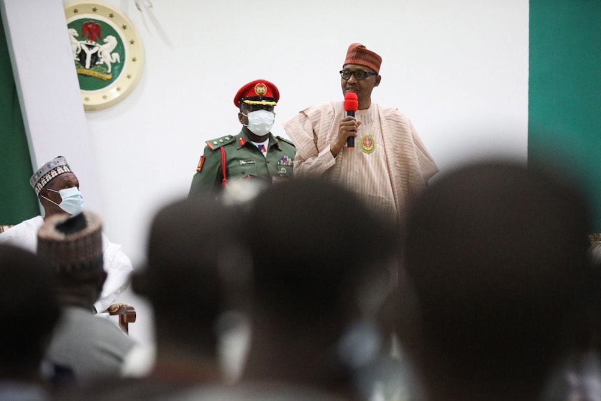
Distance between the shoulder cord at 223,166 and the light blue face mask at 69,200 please 74 cm.
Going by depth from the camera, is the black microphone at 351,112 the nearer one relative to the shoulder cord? Yes.
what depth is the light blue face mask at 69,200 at 426 cm.
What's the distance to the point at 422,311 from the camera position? 215 cm.
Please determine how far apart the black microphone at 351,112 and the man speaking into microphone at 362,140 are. 14 cm.
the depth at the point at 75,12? 535 cm.
